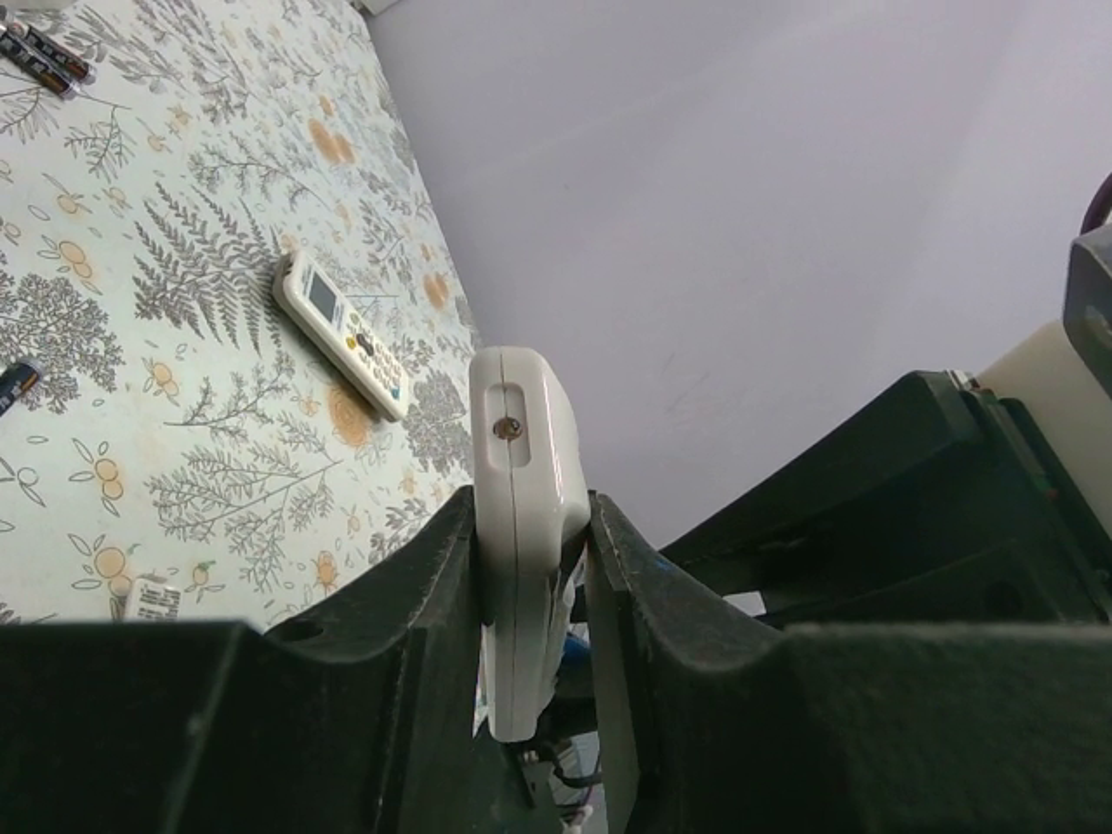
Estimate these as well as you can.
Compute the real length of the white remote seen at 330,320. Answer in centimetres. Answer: Roughly 13.1 centimetres.
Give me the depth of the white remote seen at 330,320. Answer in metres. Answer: The camera is 0.428 metres from the white remote seen at 330,320.
